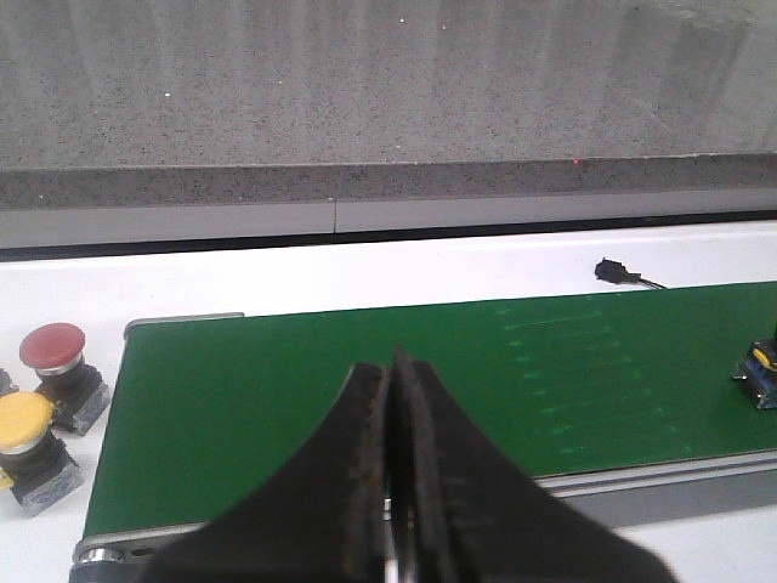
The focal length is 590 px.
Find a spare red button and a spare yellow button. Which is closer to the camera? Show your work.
Spare red button: pixel (55, 366), depth ≈ 37.8 cm
Spare yellow button: pixel (24, 435), depth ≈ 33.5 cm
Depths: 33.5 < 37.8
Closer: spare yellow button
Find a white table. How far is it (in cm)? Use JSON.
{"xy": [366, 273], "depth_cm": 57.7}
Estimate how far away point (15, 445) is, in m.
0.333
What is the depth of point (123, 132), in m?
0.561
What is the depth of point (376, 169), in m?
0.558
